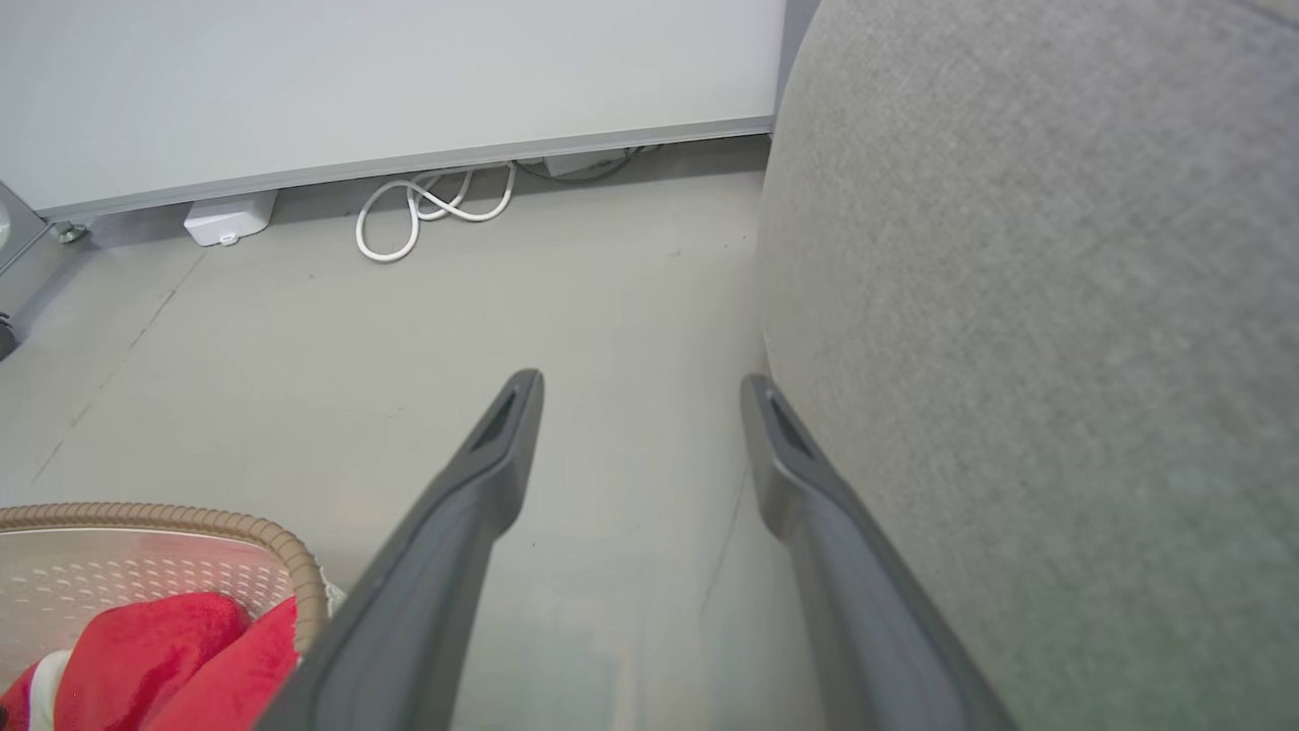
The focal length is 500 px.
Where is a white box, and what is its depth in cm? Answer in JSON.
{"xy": [229, 217], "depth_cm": 61.4}
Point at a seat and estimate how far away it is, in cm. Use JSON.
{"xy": [1016, 305], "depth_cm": 10.0}
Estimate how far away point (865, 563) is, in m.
0.064
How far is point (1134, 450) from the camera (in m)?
0.075
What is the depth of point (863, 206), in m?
0.161
